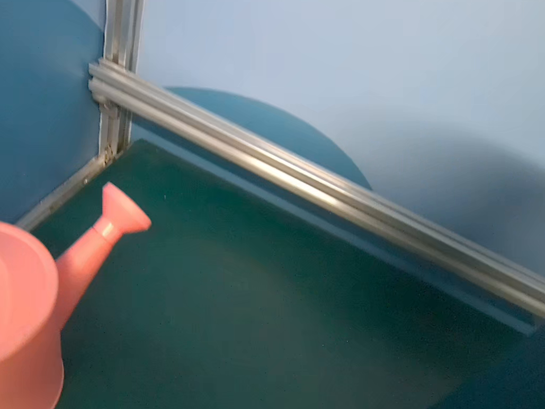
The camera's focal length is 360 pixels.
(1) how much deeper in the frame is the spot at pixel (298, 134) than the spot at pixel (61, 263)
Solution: 23.5 centimeters
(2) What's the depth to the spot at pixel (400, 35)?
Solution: 38.7 centimeters
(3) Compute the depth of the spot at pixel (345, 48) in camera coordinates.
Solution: 40.1 centimeters
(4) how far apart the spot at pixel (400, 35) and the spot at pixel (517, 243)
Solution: 26.0 centimeters
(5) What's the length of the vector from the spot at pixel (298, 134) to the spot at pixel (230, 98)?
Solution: 9.4 centimeters
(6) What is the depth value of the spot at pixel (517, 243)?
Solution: 46.2 centimeters
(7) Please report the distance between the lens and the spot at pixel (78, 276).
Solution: 22.3 centimeters
